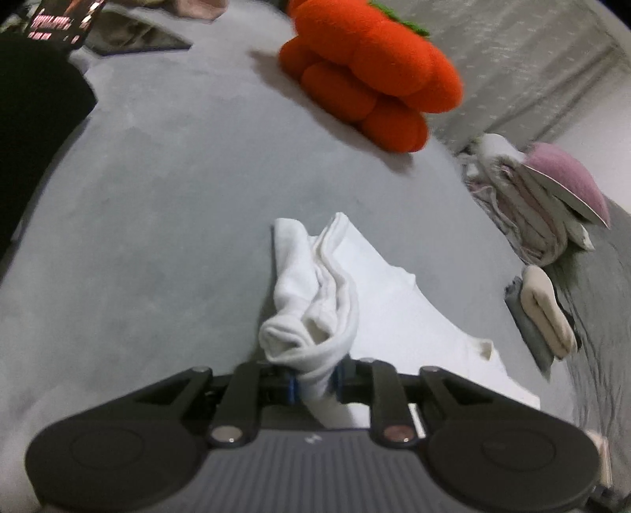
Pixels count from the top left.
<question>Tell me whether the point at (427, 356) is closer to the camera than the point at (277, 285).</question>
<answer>no</answer>
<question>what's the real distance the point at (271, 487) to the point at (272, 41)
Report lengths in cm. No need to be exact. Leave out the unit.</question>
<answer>87</answer>
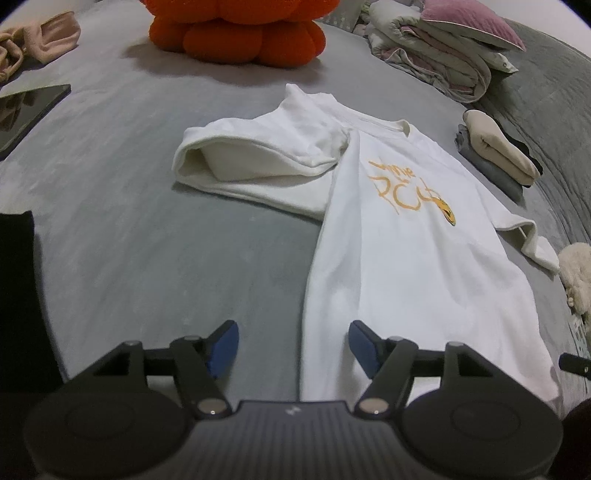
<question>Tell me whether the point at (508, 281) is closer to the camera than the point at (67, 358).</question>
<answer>no</answer>
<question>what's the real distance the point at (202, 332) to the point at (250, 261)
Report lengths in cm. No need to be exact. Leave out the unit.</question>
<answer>6</answer>
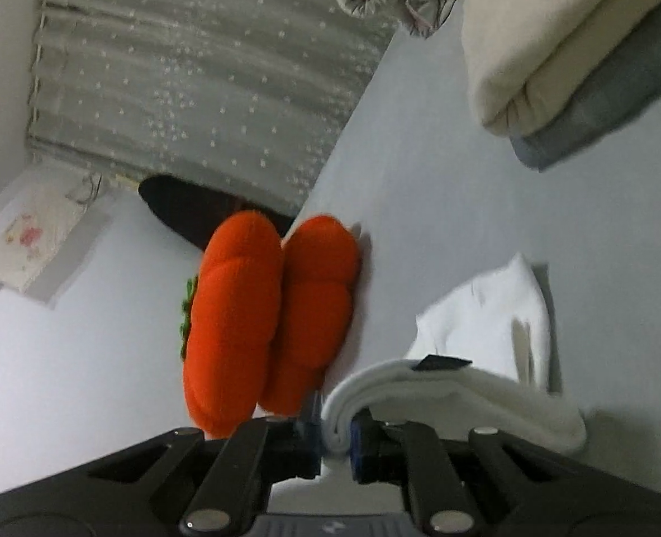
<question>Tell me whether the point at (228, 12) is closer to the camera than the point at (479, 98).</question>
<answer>no</answer>
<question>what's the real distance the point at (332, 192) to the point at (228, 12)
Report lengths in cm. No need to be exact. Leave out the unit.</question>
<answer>158</answer>
